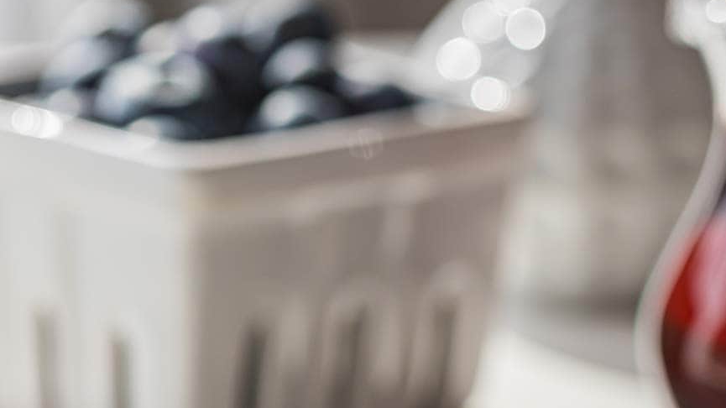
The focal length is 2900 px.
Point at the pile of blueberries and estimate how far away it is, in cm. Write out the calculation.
Pixel: (209, 69)
Edge pixels: (45, 66), (414, 96)
Apparent span = √((414 − 45)² + (96 − 66)²) = 370 px
True span ≈ 10.0 cm
Distance from the camera = focal length × true span / apparent span = 2900 × 10.0 / 370 = 78.4 cm
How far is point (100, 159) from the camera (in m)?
0.710
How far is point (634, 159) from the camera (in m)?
0.864
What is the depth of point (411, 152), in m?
0.750
